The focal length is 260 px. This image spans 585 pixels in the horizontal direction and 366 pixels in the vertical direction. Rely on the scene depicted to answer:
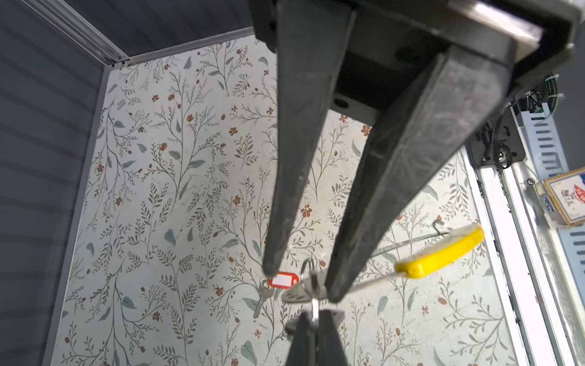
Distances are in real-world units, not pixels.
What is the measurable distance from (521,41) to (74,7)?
80.0 cm

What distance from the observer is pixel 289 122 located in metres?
0.073

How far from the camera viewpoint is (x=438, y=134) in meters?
0.069

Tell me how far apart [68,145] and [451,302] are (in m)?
0.761

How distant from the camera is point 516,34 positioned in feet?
0.225

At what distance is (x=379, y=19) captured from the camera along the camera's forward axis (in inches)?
2.69

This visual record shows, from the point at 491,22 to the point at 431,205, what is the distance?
34.7 centimetres

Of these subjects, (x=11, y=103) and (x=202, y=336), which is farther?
(x=11, y=103)

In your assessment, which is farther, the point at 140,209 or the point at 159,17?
the point at 159,17

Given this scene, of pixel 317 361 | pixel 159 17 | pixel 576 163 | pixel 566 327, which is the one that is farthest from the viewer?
pixel 159 17

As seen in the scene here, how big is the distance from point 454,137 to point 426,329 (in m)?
0.354

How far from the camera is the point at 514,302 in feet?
1.035

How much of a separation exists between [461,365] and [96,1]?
34.58 inches

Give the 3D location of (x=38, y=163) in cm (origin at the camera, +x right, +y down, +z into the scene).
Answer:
(-47.7, -3.6, 53.5)

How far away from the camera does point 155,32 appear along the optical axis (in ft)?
2.109

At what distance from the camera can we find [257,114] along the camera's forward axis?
0.501 m

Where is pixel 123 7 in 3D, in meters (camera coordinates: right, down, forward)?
(-0.359, -0.353, 0.585)

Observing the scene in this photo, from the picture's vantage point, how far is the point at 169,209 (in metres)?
0.499

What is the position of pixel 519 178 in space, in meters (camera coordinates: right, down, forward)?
(0.325, -0.006, 0.346)

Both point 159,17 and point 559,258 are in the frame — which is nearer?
point 559,258

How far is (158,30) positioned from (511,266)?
2.663 ft

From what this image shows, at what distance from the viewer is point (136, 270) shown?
0.482m

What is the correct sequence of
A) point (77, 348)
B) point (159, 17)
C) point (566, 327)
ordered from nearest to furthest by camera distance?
point (566, 327) → point (77, 348) → point (159, 17)
